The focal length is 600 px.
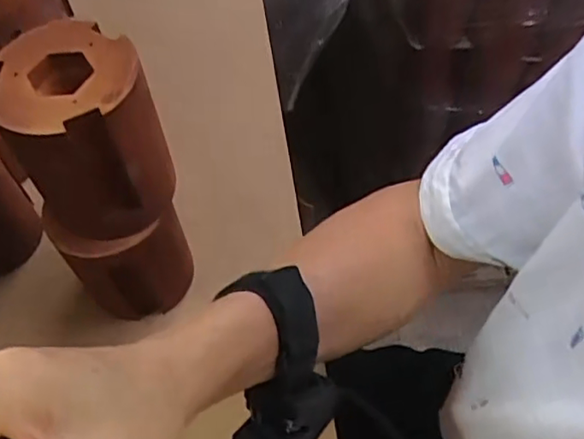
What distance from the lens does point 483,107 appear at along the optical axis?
2.631 feet

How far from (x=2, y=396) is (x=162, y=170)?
0.643 ft

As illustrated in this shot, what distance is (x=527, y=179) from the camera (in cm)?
30.2

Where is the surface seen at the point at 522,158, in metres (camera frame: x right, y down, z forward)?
(0.114, -0.030, 0.301)

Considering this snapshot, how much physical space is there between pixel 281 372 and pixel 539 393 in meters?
0.13

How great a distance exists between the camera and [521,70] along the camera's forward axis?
77.1cm

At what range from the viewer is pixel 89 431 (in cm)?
18.9

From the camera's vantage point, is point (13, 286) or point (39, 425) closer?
point (39, 425)

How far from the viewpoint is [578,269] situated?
290 mm

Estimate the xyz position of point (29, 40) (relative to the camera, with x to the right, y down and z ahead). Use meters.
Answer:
(-0.133, -0.091, 0.299)

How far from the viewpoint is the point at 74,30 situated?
301 millimetres

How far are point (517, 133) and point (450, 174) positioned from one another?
50mm

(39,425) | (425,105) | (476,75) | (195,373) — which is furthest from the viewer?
(425,105)

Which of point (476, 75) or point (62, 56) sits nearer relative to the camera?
point (62, 56)

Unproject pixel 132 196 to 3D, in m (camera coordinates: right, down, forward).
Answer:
(-0.089, -0.013, 0.331)

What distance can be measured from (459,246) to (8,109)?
0.25m

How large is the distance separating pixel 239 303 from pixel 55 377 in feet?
0.35

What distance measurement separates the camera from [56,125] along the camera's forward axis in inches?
10.84

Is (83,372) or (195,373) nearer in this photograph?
(83,372)

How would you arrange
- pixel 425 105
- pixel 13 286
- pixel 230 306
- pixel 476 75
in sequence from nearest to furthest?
pixel 230 306 → pixel 13 286 → pixel 476 75 → pixel 425 105

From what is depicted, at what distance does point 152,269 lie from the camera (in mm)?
385

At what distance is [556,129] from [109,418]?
23.3 cm

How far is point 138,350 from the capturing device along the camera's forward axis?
0.764 feet
